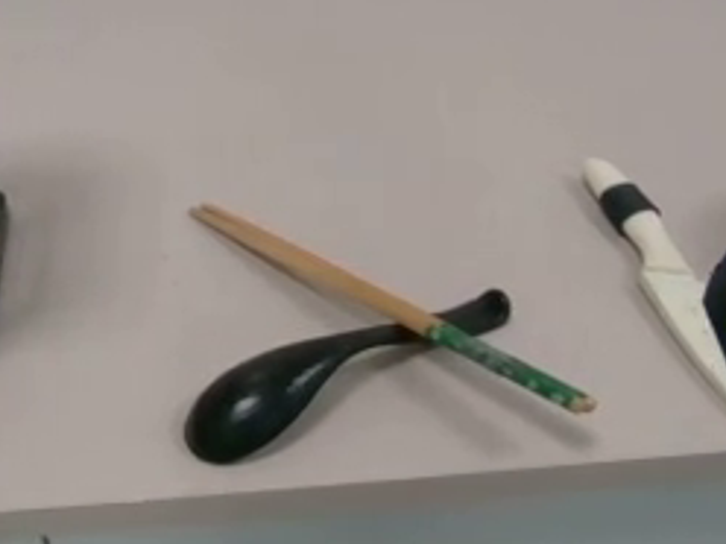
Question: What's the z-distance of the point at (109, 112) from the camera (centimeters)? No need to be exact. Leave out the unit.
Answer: 58

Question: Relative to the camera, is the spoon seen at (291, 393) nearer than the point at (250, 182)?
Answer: Yes

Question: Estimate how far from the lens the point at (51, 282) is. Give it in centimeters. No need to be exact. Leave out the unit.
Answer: 45

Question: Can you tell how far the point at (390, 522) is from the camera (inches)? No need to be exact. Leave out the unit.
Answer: 15

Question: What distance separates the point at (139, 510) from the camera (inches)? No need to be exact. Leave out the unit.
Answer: 14

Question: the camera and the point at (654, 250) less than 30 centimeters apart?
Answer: No

